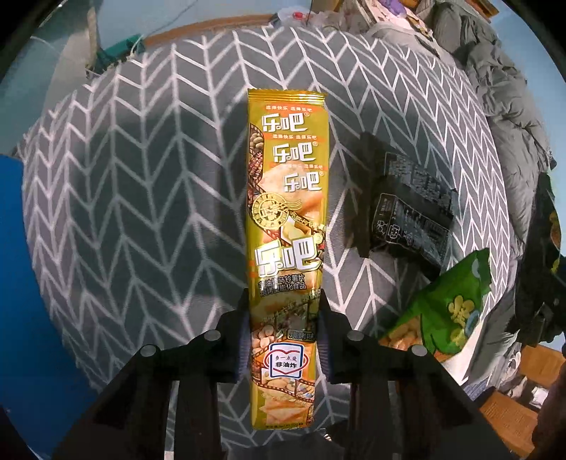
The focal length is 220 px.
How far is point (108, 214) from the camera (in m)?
0.109
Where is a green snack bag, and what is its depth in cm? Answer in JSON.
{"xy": [441, 318], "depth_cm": 11.1}
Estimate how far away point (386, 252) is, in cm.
14.0
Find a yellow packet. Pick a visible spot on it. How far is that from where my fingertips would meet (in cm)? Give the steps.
Where the fingertips would meet: pixel (281, 295), depth ≈ 13.1 cm
Yellow packet: pixel (287, 149), depth ≈ 8.4 cm
Ahead = object depth - fingertip depth = 8.4 - 13.1 = -4.7 cm
Right of the fingertips ≈ 0.3 cm
Down from the fingertips ≈ -7.2 cm
Total distance = √(ahead² + right² + down²) = √((-4.7)² + 0.3² + (-7.2)²) = 8.6 cm
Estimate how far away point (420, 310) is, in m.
0.128
